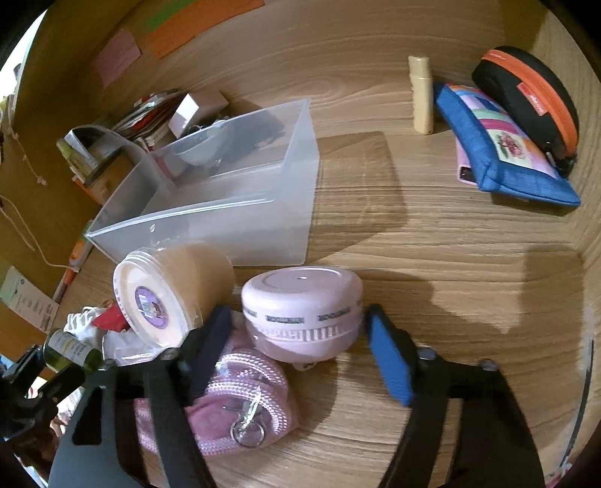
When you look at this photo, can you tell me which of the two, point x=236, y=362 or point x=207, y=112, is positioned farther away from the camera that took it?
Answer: Point x=207, y=112.
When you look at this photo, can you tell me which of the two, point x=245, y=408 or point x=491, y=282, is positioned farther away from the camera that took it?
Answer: Point x=491, y=282.
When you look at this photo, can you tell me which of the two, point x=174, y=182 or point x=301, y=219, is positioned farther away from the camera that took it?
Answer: Point x=174, y=182.
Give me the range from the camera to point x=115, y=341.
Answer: 13.6 cm.
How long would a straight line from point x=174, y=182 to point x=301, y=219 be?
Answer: 27.1 cm.
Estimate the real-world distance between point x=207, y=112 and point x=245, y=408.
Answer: 35.2 cm.
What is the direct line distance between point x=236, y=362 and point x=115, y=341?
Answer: 12.1 cm.
